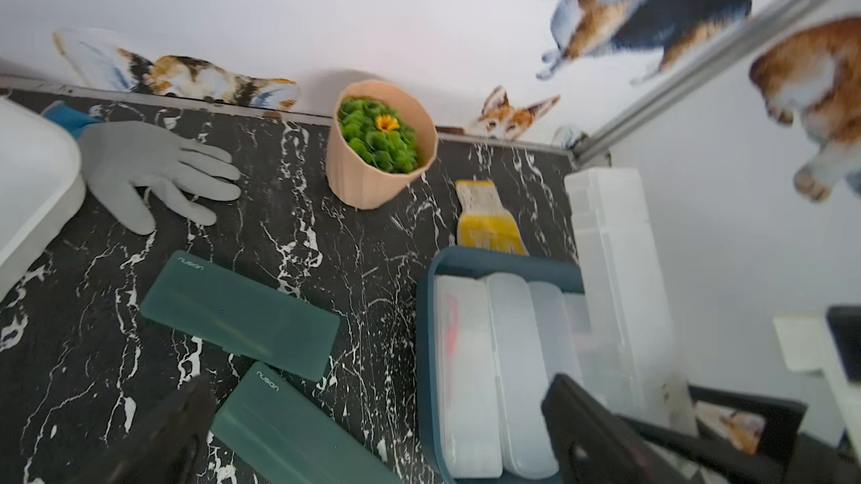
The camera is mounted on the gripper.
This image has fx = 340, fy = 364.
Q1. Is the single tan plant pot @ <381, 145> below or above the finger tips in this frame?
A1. above

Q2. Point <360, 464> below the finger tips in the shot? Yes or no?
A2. yes

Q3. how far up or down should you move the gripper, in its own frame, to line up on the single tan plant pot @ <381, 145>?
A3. down by 3.8 cm

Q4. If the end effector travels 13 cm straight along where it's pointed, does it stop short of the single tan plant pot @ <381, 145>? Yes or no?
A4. yes

